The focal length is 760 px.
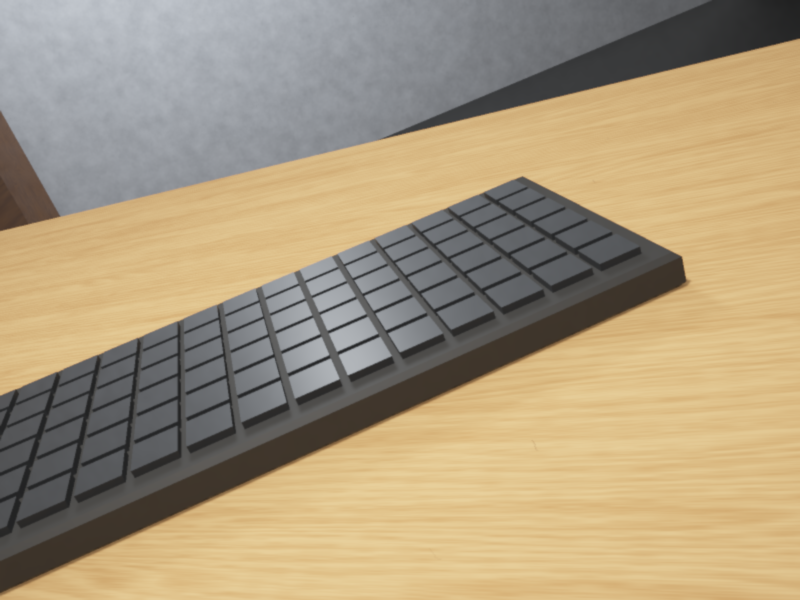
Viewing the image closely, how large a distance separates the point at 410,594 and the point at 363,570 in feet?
0.056

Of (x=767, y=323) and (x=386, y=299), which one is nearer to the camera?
(x=767, y=323)

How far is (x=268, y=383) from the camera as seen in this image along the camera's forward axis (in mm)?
266

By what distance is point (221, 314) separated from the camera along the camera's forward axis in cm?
34.2

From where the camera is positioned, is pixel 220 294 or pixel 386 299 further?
pixel 220 294

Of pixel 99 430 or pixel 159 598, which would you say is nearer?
pixel 159 598

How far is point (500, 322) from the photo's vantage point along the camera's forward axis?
25.5 centimetres

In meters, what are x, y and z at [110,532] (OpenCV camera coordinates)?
(-0.091, 0.073, 0.238)

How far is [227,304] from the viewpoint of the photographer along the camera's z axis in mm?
342

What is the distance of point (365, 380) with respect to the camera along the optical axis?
251 mm

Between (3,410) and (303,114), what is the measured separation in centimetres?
305.0

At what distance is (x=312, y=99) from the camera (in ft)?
10.605

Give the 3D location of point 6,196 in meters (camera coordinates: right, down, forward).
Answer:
(-0.615, -0.162, 1.182)

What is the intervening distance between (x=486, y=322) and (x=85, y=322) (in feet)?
0.905

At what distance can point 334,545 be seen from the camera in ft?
0.681

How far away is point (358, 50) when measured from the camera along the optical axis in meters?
3.223

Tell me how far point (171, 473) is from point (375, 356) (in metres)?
0.075
